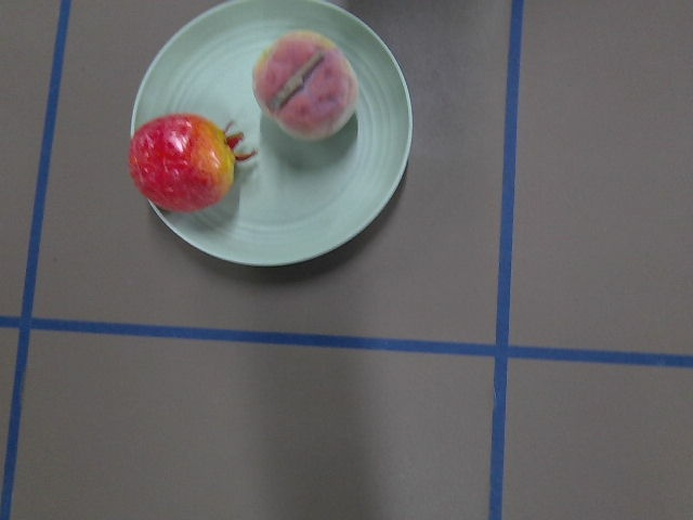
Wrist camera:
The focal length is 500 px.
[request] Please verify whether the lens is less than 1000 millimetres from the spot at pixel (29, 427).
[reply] yes
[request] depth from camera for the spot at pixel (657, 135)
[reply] I'd estimate 421 millimetres.
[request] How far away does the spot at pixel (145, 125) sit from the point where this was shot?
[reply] Close to 387 millimetres.
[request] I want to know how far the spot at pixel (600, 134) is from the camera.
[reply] Its depth is about 424 millimetres.
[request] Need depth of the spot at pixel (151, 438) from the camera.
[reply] About 423 millimetres from the camera.
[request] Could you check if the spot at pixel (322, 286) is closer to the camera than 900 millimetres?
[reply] yes
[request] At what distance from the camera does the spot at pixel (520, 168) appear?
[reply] The spot at pixel (520, 168) sits about 425 millimetres away.
